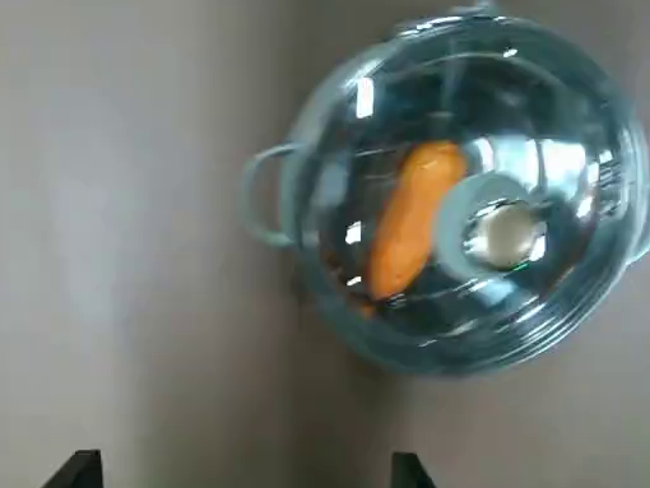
How far apart are the jaw tips and the lid?
[A] 29.0 inches [B] 8.0 inches [C] 55.2 inches [D] 15.2 inches
Answer: [B] 8.0 inches
